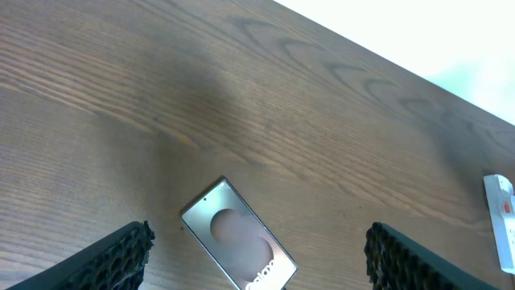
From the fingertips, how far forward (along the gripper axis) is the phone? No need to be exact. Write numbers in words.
nineteen centimetres

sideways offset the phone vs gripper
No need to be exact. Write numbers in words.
left: three centimetres

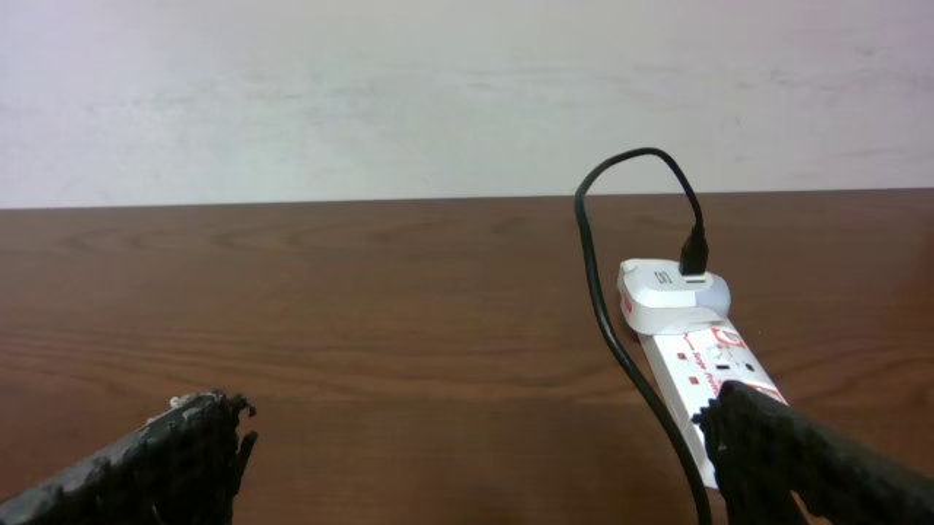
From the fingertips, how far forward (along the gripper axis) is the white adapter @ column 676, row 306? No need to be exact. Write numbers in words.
twenty-two centimetres

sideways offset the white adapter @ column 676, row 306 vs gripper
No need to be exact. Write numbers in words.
right: fifteen centimetres

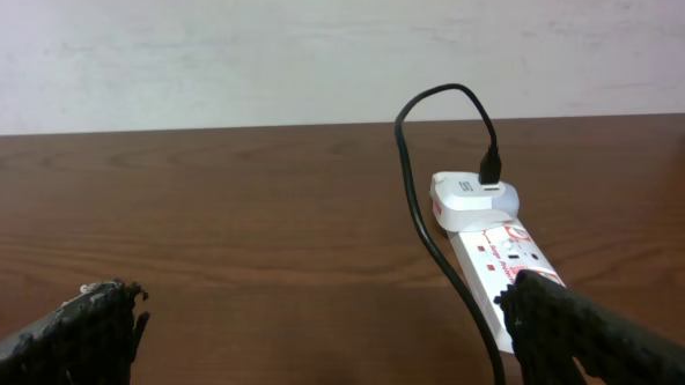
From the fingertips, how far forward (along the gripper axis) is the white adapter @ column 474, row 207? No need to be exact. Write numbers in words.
twenty-two centimetres

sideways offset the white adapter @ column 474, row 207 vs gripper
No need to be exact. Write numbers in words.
right: fourteen centimetres

